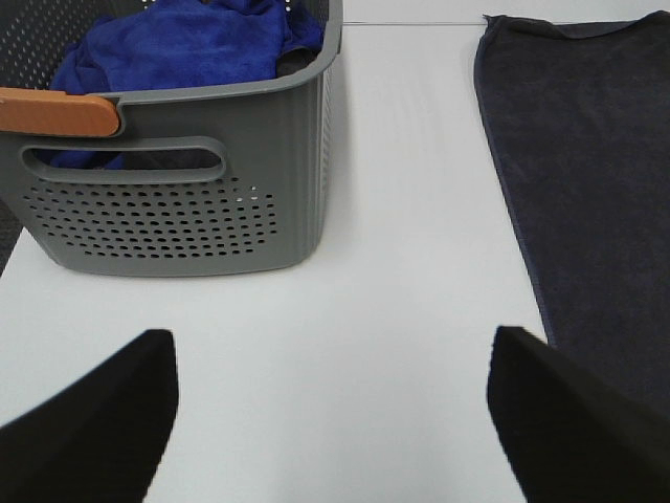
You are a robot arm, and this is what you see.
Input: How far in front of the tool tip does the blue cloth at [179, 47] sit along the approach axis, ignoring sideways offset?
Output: roughly 390 millimetres
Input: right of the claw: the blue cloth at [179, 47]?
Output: nope
